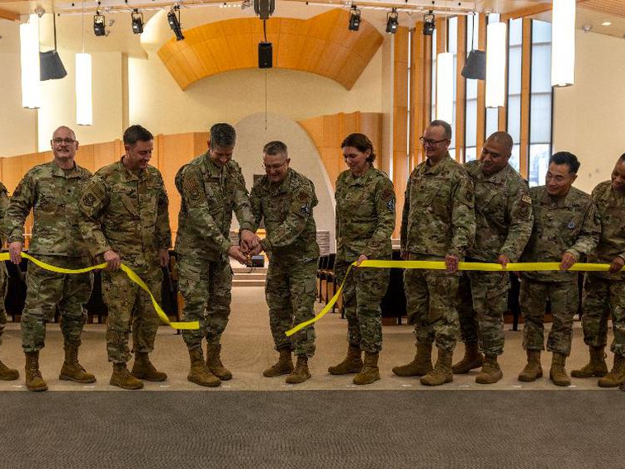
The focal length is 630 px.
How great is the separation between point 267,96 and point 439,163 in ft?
40.6

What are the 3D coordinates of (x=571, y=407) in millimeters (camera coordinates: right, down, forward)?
(1463, 976, 3576)

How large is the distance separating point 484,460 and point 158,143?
1260 centimetres

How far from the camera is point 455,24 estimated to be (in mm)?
14371

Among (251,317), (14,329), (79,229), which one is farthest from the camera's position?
(251,317)

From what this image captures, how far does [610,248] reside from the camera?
13.5ft

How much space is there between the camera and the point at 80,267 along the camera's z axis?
13.1 feet

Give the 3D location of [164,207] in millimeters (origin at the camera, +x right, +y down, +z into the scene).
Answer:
(-966, -175, 4081)

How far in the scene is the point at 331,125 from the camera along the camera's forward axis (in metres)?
14.5

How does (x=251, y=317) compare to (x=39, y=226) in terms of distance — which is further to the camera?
(x=251, y=317)

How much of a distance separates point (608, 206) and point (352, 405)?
213 cm

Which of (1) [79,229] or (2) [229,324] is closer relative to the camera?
(1) [79,229]

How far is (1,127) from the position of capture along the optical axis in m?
13.6

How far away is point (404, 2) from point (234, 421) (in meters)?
7.77

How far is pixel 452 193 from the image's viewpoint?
3973mm

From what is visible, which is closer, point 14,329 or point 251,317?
point 14,329

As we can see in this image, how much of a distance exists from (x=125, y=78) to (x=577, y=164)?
534 inches

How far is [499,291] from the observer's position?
13.4 feet

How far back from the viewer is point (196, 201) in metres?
3.83

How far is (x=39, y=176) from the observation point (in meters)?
3.92

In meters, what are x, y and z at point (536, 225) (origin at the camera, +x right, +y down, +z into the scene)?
(1.46, -0.06, 4.13)

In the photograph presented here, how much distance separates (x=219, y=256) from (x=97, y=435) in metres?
1.36

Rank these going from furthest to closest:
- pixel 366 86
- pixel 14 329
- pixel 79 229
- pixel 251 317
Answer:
pixel 366 86
pixel 251 317
pixel 14 329
pixel 79 229
